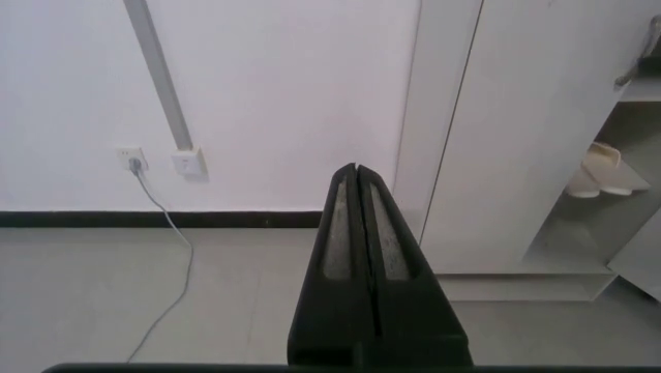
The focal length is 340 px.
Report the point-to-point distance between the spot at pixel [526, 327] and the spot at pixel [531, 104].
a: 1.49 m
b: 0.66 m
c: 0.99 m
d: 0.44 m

b

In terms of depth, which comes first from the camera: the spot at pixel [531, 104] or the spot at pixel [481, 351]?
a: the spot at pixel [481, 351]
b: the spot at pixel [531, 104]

b

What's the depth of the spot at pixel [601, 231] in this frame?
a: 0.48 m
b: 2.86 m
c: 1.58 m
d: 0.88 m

d

